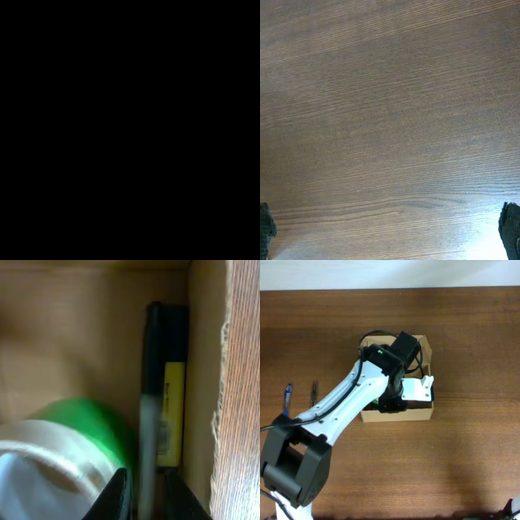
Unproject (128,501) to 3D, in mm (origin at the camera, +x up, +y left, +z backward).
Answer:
(-35, 0, -78)

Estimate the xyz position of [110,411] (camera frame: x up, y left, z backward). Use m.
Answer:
(-0.015, 0.013, -0.181)

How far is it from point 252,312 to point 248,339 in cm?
1.7

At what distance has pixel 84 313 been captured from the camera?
169 millimetres

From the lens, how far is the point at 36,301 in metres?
0.171

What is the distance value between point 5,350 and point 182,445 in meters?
0.138

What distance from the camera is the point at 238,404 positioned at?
174 millimetres

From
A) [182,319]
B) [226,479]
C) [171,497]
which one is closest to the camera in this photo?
[171,497]

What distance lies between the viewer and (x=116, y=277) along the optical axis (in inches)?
6.34

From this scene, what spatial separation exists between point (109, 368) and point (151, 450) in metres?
0.062

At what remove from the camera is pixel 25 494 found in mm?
181

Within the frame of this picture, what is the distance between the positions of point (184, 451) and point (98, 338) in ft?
0.310

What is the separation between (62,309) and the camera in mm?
170

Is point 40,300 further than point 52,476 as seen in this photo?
No

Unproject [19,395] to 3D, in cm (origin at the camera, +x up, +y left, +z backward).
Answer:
(-0.4, 8.0, -19.1)

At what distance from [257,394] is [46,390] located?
15.1cm

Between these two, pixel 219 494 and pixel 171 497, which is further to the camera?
pixel 219 494

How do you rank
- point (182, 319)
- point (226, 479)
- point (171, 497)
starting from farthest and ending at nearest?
1. point (226, 479)
2. point (182, 319)
3. point (171, 497)

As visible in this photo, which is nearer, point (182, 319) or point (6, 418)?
point (182, 319)

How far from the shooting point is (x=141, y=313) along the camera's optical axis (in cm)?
16.5

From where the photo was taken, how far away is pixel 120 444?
154 millimetres

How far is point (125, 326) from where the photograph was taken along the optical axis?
16.8cm

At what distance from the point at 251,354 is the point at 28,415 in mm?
165
